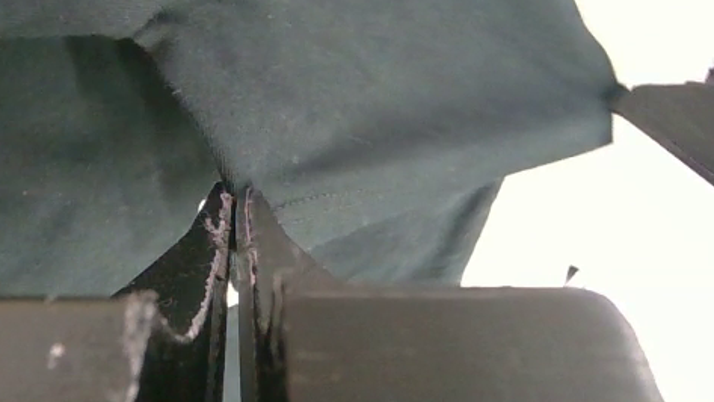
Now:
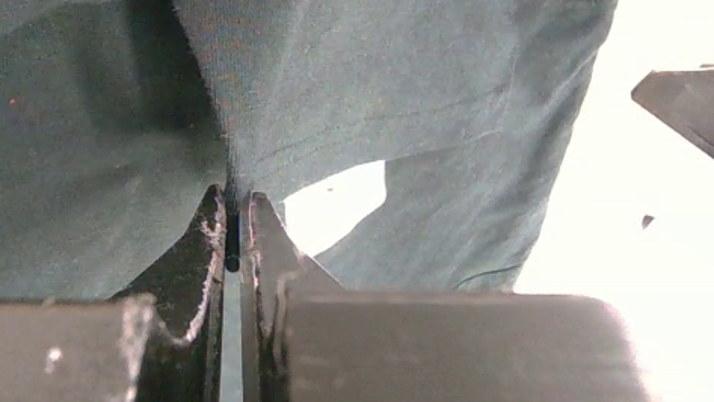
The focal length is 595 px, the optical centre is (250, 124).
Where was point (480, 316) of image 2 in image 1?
on the gripper
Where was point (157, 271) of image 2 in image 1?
on the gripper
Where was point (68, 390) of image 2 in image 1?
on the gripper
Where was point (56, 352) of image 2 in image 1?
on the gripper
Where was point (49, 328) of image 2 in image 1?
on the gripper
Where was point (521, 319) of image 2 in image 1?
on the gripper
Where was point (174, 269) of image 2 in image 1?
on the gripper
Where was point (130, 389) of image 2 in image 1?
on the gripper
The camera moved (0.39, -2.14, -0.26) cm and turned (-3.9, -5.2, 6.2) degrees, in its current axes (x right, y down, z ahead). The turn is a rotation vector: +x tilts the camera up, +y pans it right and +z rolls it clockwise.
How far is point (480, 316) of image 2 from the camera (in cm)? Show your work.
Match in image 1: it moves with the camera, so can't triangulate
Depth by eye ≈ 3.4 cm
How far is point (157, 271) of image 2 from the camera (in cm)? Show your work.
Match in image 1: it moves with the camera, so can't triangulate
Depth by eye ≈ 9.1 cm
